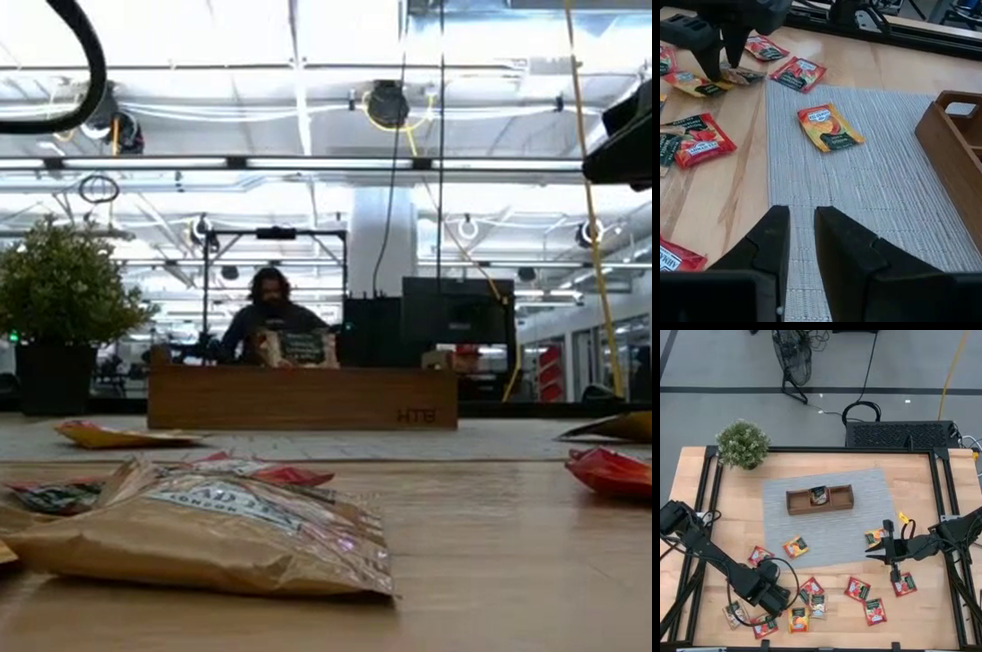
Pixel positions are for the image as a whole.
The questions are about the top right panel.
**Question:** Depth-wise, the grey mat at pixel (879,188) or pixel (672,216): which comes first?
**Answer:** Pixel (672,216)

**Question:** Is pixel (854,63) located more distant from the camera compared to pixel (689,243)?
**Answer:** Yes

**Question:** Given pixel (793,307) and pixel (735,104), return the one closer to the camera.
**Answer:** Pixel (793,307)

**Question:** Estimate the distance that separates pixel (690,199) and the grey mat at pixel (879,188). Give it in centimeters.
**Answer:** Approx. 19.5 cm

